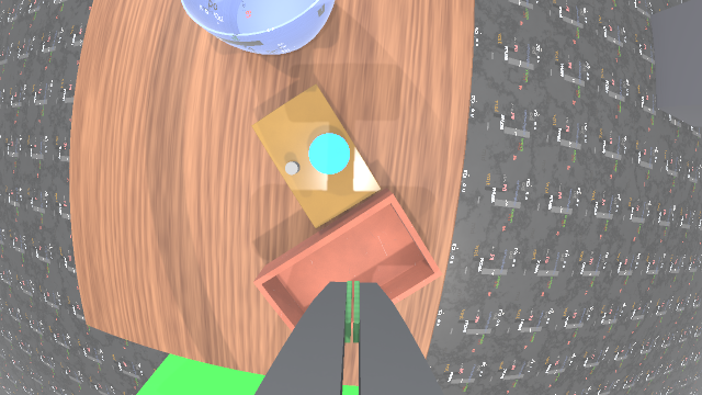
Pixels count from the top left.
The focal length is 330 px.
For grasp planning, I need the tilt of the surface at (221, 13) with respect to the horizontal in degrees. 77
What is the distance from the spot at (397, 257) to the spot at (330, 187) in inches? 4
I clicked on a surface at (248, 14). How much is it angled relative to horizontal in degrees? 0
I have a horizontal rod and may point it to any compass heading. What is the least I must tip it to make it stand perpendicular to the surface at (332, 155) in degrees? 90
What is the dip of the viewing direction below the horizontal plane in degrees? 82
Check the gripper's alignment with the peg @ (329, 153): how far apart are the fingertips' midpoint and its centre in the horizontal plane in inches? 2
